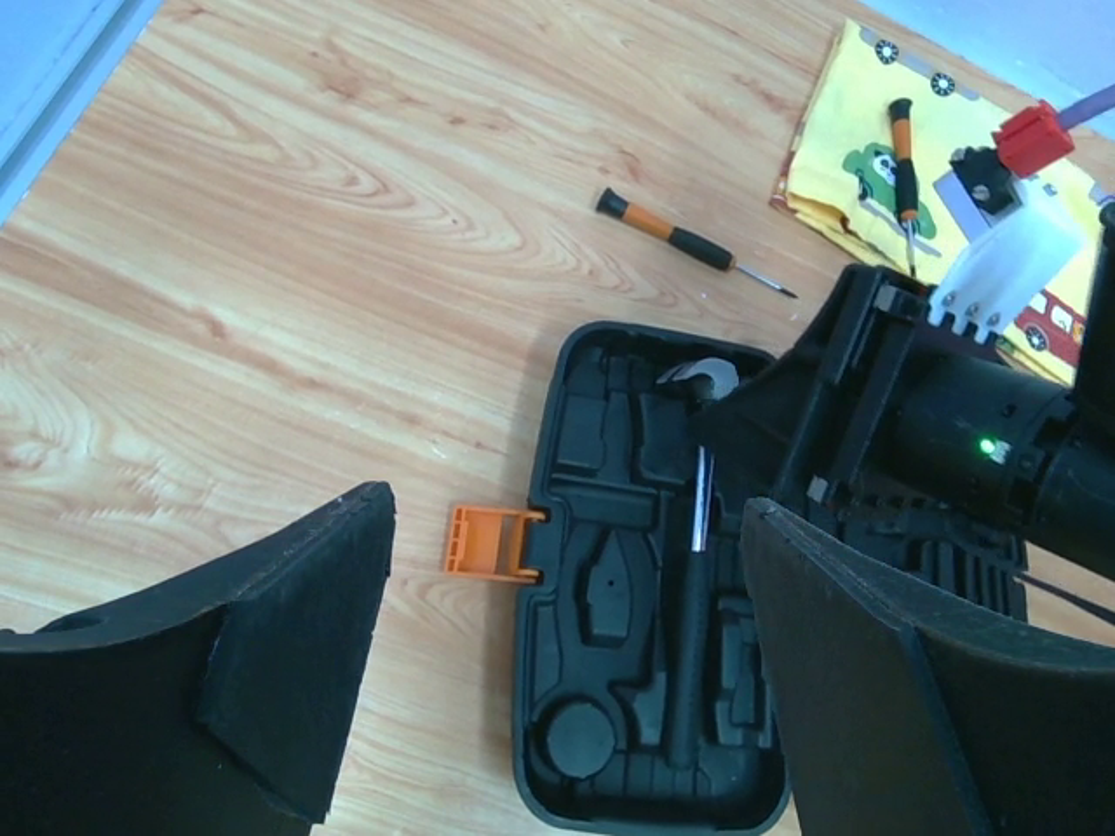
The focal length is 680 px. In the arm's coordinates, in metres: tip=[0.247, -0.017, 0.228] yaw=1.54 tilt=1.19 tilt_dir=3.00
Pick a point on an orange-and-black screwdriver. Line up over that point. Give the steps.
Orange-and-black screwdriver: pixel (689, 241)
Going straight down, the gripper lands at: (462, 582)
Error right in the picture ≈ 0.126 m
Error up in the picture ≈ 0.212 m
Picture right, in the arm's axes = (cos(yaw), sin(yaw)) = (cos(1.54), sin(1.54)) = (0.031, 1.000)
Picture up, in the arm's axes = (-sin(yaw), cos(yaw)) = (-1.000, 0.031)
Move = error right × picture right + error up × picture up = 0.126 × (0.031, 1.000) + 0.212 × (-1.000, 0.031) = (-0.208, 0.133) m
Target = tip + move = (0.247, -0.017) + (-0.208, 0.133) = (0.039, 0.116) m
Distance to move = √((-0.208)² + 0.133²) = 0.247 m
Lined up before moving (within 0.02 m)? 0.247 ≥ 0.02, so no
